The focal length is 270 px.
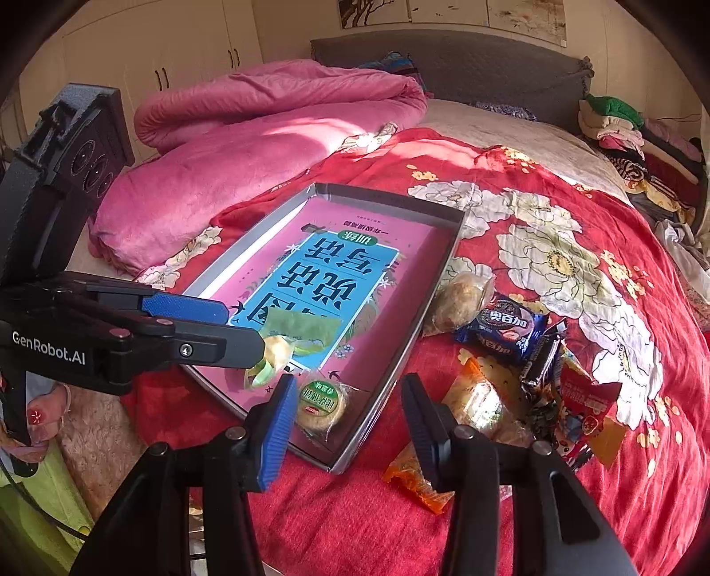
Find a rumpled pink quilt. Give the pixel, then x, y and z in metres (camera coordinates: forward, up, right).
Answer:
[249,154], at (0.406, 0.279, -0.183)

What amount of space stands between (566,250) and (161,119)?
994mm

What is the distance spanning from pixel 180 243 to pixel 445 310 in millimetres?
402

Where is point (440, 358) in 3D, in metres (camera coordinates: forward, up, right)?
(0.211, -0.039, 0.072)

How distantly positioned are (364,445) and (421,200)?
27.9cm

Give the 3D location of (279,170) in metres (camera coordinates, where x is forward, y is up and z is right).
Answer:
(0.435, 0.253, -0.131)

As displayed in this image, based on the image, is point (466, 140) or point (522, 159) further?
point (466, 140)

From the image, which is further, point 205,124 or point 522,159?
point 205,124

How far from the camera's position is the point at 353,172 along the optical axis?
0.442m

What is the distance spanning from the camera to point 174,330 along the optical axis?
86 millimetres

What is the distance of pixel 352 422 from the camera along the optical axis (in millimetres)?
170

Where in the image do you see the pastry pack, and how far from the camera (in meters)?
[320,403], 0.171 meters

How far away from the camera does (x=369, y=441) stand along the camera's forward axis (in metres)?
0.176

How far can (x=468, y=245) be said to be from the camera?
0.298m

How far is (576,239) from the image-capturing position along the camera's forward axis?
0.924ft

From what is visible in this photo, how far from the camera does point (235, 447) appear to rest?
7.0cm

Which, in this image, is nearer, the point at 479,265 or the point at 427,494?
the point at 427,494

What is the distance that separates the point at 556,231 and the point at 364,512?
0.394 metres

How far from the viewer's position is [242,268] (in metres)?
0.305
